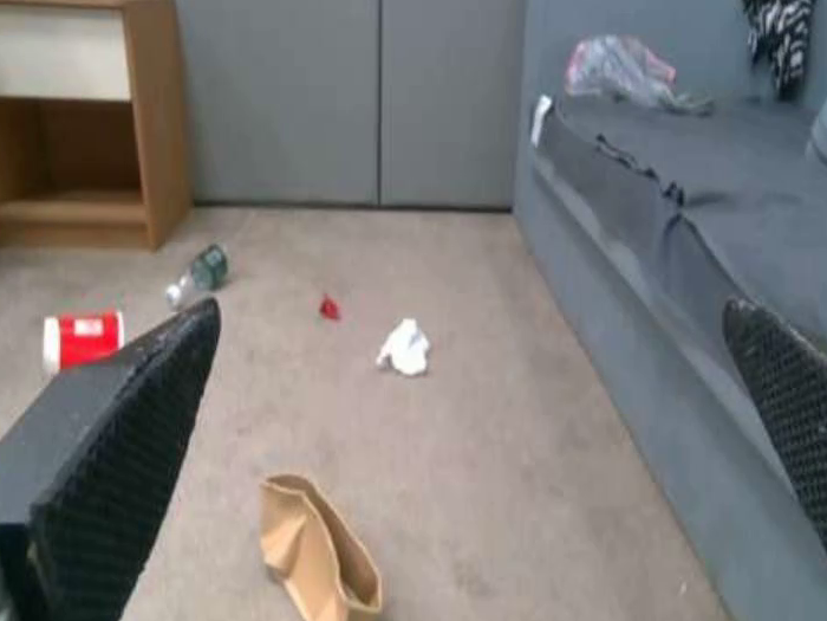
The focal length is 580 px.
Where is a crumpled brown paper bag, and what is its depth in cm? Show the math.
Location: (318, 565)
Edges: (276, 583), (358, 537)
Size in pixels = sqrt((358 - 276)^2 + (583 - 537)^2) = 94 px
Real size: about 10.3 cm
Depth = focal length * real size / size in pixels = 580 * 10.3 / 94 = 63.6 cm
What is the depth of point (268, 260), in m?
1.309
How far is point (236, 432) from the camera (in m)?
0.826
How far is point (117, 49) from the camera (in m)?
1.185
